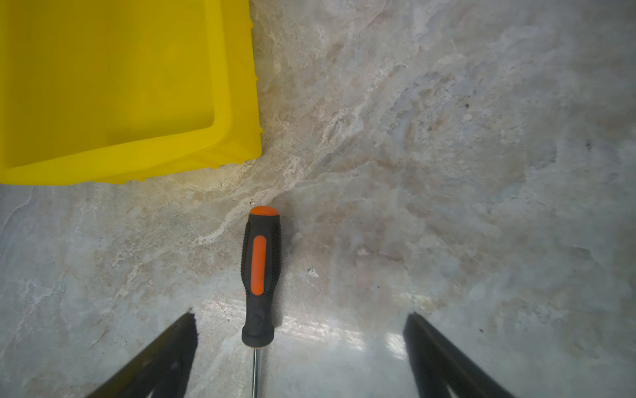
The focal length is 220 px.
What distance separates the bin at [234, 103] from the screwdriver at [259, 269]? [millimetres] 105 mm.
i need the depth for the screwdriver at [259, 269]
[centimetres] 16.2 cm.
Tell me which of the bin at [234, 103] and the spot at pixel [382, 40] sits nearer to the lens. The bin at [234, 103].
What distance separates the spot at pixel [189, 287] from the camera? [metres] 0.202 m.
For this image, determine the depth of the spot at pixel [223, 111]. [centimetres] 12.5 cm.
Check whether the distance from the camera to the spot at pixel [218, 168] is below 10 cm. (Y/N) N.
